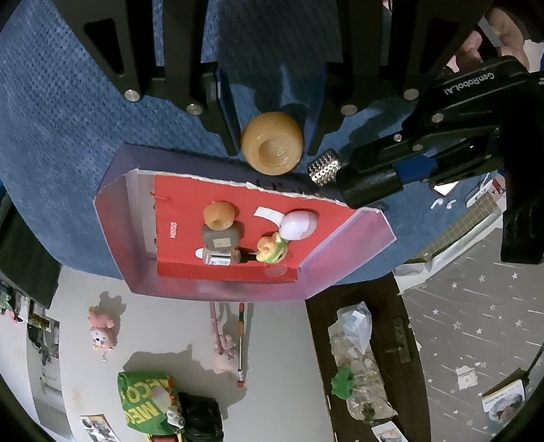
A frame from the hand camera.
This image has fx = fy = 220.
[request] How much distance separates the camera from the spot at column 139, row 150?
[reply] 15.1 centimeters
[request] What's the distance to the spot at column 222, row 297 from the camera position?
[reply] 32.8 centimeters
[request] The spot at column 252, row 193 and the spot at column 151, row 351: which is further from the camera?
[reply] the spot at column 151, row 351
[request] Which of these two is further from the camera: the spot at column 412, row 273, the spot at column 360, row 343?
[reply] the spot at column 360, row 343
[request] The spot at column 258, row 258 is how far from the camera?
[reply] 29.9 centimeters
